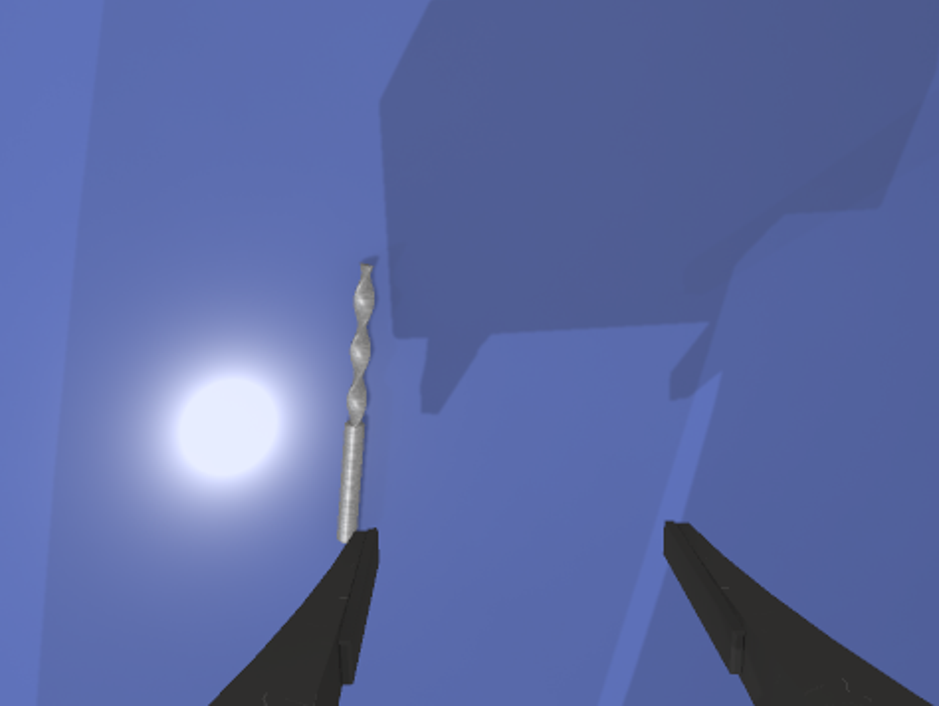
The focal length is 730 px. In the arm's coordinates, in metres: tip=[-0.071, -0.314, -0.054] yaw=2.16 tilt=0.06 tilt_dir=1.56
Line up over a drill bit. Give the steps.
Drill bit: pixel (355, 411)
Going straight down, the gripper lands at: (498, 455)
Offset right in the image ≈ -0.033 m
Offset up in the image ≈ 0.014 m
Image right, in the arm's axes = (cos(yaw), sin(yaw)) = (cos(2.16), sin(2.16)) = (-0.556, 0.831)
Image up, in the arm's axes = (-sin(yaw), cos(yaw)) = (-0.831, -0.556)
Move = offset right × image right + offset up × image up = -0.033 × (-0.556, 0.831) + 0.014 × (-0.831, -0.556) = (0.007, -0.035) m
Goal = tip + move = (-0.071, -0.314) + (0.007, -0.035) = (-0.064, -0.349) m
Distance to move = √(0.007² + (-0.035)²) = 0.036 m
Lined up before the move (within 0.02 m)? 0.036 ≥ 0.02, so no
